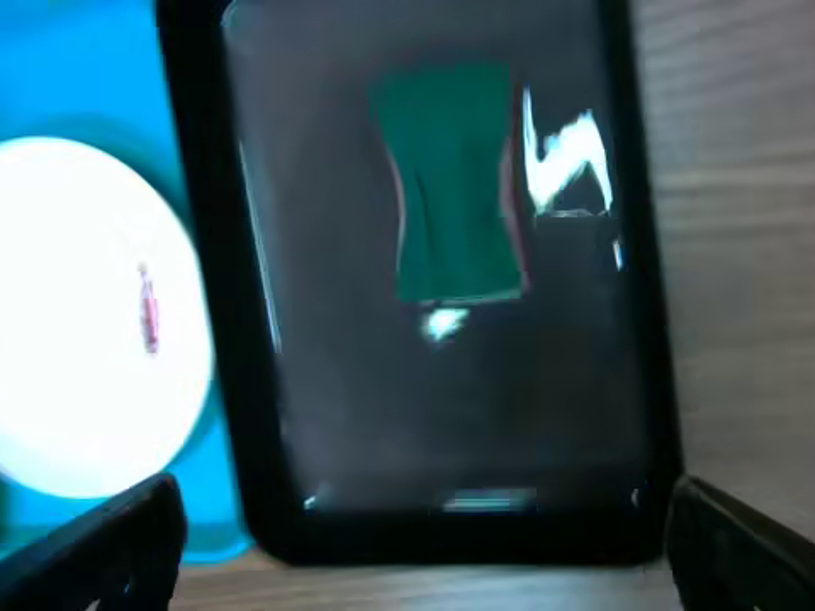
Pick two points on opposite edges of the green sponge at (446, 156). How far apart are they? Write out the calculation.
Physical size ≈ 9.2 cm
Endpoints: (441, 67), (455, 300)
Size in the image = √((455 − 441)² + (300 − 67)²) = 233 px
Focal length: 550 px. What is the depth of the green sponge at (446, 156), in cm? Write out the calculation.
Distance = focal length × physical size / size in the image = 550 × 9.2 / 233 = 21.7 cm
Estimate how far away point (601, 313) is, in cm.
23.9
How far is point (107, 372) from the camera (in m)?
0.302
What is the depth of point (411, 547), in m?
0.271
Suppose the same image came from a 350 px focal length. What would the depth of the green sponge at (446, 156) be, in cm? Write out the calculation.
Distance = focal length × physical size / size in the image = 350 × 9.2 / 233 = 13.8 cm
